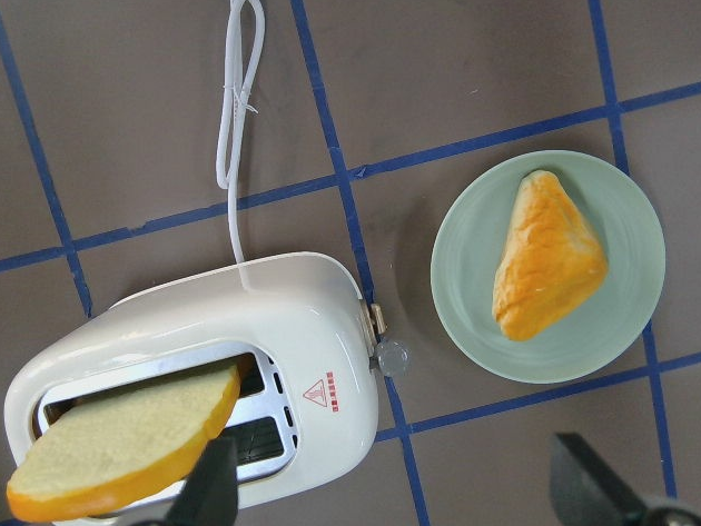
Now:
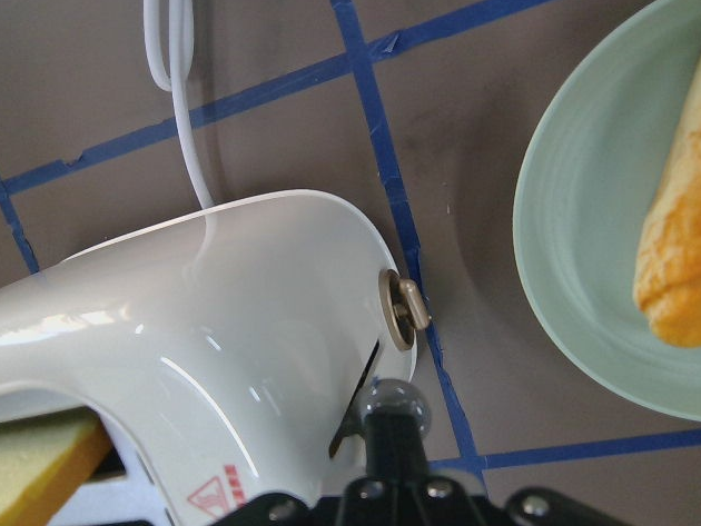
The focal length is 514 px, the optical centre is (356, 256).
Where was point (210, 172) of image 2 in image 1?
[240, 240]
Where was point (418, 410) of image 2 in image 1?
[405, 355]
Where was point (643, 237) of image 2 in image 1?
[496, 281]
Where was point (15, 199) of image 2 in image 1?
[81, 254]
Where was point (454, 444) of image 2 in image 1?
[392, 418]
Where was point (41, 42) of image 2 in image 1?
[126, 150]
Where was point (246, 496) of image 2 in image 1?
[336, 388]
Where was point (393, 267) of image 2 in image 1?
[362, 298]
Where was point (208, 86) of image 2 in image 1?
[245, 186]
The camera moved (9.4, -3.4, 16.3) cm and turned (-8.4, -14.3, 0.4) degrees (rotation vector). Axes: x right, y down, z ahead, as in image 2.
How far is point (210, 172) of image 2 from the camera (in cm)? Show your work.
In image 1: (240, 240)
Lens distortion: small
Without the rotation = (240, 240) rotated by (8.4, 14.3, -0.4) degrees = (369, 165)
Disparity in x = 369 - 210 = 159 px
Pixels from centre = 369 - 356 = 13 px
Depth = (focal length * move right - pixels from centre * move ahead) / disparity = (514 * 9.4 - 13 * 16.3) / 159 = (4831.6 - 211.9) / 159 = 4619.7 / 159 = 29.1 cm
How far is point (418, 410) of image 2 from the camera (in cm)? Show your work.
In image 1: (405, 355)
Lens distortion: small
Without the rotation = (405, 355) rotated by (8.4, 14.3, -0.4) degrees = (539, 281)
Disparity in y = 281 - 410 = -129 px
Pixels from centre = 281 - 256 = 25 px
Depth = (focal length * move down - pixels from centre * move ahead) / disparity = (514 * (-3.4) - 25 * 16.3) / (-129) = (-1747.6 - 407.5) / (-129) = -2155.1 / (-129) = 16.7 cm
